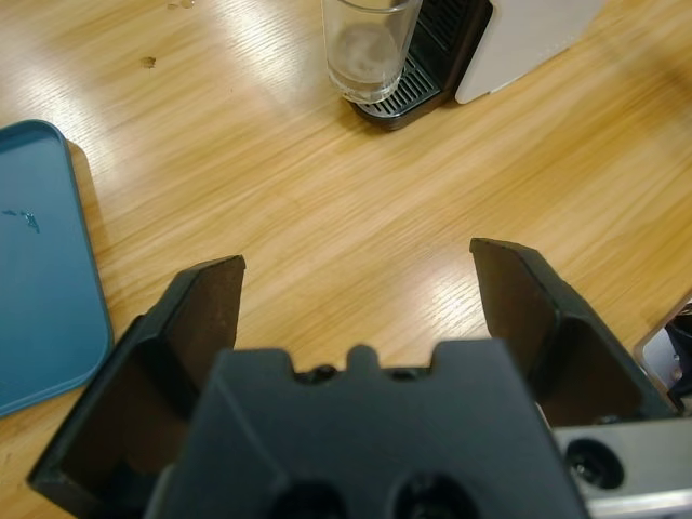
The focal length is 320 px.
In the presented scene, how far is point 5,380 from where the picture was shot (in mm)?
234

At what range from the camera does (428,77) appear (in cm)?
29.3

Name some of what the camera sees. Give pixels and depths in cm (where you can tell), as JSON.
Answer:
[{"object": "empty glass", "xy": [368, 45]}, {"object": "teal tray", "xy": [38, 265], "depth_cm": 25.4}, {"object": "black drip grate", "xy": [416, 76], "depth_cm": 29.2}]

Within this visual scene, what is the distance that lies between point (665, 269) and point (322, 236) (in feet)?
1.06

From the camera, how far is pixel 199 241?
27.0 centimetres

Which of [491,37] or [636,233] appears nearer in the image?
[491,37]

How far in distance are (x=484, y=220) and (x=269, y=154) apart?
20.5 centimetres

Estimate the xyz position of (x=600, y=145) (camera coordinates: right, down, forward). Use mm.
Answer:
(251, -137, 322)

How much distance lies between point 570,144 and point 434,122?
14.0 centimetres

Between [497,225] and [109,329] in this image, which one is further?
[497,225]

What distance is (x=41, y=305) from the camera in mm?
248

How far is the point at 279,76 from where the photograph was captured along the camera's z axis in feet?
1.02

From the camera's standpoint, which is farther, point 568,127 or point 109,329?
point 568,127

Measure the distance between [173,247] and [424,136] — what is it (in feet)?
0.81

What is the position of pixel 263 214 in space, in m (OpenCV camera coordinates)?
(-0.078, -0.057, 0.279)

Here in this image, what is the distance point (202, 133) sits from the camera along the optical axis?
292mm

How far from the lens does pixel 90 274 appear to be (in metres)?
0.26

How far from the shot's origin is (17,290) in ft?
0.81
